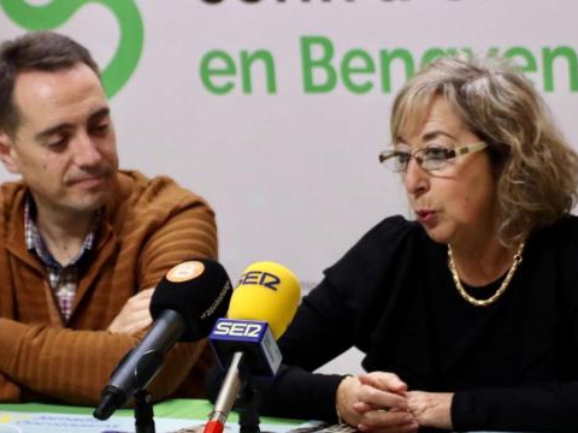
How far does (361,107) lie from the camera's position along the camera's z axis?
23.4 ft

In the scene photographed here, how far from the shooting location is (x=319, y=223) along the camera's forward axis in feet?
24.0

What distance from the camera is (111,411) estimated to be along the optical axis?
10.3ft

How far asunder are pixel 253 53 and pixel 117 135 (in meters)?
0.63

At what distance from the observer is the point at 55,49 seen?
643 cm

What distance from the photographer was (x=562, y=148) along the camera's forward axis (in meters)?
5.31

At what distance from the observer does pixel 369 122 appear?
23.4 feet

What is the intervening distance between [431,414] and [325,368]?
8.47ft

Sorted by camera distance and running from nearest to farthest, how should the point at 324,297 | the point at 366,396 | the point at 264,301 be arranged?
the point at 264,301 < the point at 366,396 < the point at 324,297

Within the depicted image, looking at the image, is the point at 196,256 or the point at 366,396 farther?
the point at 196,256

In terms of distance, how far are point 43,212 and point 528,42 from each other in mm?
1637

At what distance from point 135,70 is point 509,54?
1422 mm

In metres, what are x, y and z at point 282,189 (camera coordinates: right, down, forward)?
(-0.02, -0.09, 7.34)

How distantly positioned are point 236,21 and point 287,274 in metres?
3.72

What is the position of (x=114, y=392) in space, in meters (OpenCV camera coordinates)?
(-0.26, 0.26, 3.16)

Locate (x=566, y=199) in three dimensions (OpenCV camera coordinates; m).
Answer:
(0.69, -0.04, 5.32)

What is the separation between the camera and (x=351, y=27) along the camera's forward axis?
7.08 m

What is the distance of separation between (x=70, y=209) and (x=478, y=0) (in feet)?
5.04

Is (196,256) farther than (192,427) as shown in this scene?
Yes

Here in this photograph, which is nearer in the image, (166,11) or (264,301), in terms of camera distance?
(264,301)

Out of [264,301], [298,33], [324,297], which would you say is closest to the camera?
[264,301]

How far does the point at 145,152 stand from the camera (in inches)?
296

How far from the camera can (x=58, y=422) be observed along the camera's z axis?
5.11 m
